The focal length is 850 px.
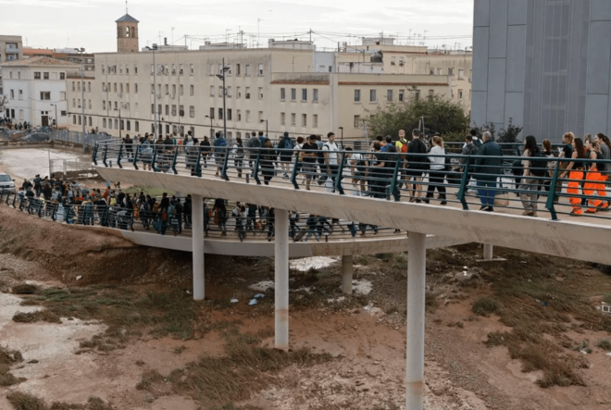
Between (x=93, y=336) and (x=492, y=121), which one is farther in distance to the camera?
(x=492, y=121)

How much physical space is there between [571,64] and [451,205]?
19.0m

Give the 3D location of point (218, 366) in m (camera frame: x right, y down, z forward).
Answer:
(-2.35, 4.36, 22.91)

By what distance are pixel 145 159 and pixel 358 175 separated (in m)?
9.73

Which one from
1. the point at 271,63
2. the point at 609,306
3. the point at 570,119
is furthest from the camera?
the point at 271,63

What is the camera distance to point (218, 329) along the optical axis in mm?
25656

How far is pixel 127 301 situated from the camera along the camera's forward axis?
28.5 m

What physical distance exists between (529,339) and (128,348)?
11.7 m

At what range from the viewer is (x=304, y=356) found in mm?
23766

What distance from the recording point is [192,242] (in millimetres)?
28297

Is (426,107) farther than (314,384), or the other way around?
(426,107)

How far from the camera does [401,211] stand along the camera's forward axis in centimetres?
1662

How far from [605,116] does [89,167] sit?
39.5m

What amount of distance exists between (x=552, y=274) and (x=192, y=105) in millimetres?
45534

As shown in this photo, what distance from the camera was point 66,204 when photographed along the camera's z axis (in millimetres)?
34125

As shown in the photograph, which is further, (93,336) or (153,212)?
(153,212)

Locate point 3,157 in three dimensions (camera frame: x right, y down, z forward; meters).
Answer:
(-25.04, -3.91, 70.56)

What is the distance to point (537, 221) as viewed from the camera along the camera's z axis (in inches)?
541

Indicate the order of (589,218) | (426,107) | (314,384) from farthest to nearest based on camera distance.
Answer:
(426,107)
(314,384)
(589,218)

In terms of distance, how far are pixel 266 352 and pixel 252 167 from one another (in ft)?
17.2

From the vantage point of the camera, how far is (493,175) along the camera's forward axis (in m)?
14.4

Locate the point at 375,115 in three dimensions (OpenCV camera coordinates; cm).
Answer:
(486, -625, 5928)

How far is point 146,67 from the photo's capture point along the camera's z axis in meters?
77.8
